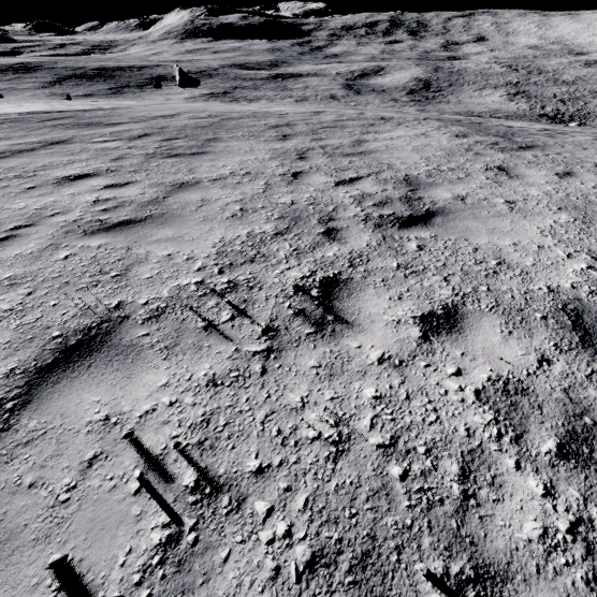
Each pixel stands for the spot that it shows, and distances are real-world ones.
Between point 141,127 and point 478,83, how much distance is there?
310 feet

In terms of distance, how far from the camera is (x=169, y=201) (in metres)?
5.40

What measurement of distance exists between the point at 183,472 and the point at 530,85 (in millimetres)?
103535

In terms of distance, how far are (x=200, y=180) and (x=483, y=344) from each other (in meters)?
5.48

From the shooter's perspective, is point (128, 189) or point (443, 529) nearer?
point (443, 529)

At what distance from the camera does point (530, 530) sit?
1.67 metres

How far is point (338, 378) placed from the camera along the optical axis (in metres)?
2.44

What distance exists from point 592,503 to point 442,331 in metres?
1.37

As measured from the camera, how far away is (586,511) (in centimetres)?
175

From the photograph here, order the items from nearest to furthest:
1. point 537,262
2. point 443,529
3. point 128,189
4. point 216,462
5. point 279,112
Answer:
1. point 443,529
2. point 216,462
3. point 537,262
4. point 128,189
5. point 279,112

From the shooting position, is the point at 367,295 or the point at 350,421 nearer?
the point at 350,421

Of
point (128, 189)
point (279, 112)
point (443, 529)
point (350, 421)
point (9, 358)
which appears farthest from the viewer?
point (279, 112)

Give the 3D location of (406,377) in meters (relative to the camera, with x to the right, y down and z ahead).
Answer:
(0.76, 0.56, 2.46)

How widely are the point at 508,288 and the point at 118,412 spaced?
355 cm

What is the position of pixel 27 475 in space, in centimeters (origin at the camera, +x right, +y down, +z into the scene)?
(-148, 97, 181)

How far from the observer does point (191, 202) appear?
17.6 ft

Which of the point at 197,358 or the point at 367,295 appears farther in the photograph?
the point at 367,295

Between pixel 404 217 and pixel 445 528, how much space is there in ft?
13.4

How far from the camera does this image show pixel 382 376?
246 cm

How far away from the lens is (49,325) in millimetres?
2850

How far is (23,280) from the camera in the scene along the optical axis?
3.42 metres

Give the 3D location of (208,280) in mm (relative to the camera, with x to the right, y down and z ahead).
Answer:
(-927, -180, 3498)

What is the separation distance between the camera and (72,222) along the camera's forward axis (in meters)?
4.65
